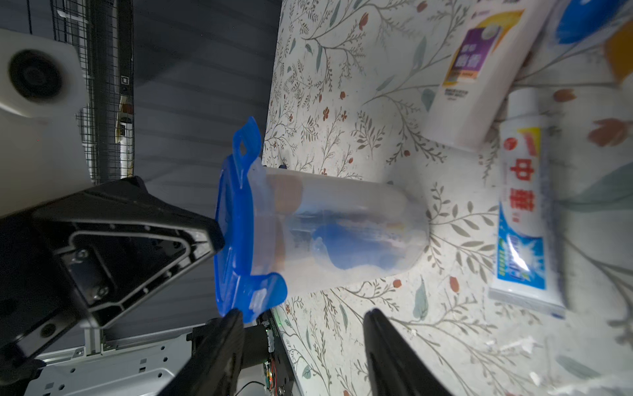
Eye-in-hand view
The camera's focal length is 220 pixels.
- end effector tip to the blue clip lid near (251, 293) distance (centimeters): 3
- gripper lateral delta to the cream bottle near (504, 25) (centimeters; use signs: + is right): 10
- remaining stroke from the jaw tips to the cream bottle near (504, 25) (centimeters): 8
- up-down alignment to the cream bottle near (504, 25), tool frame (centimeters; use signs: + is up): 11
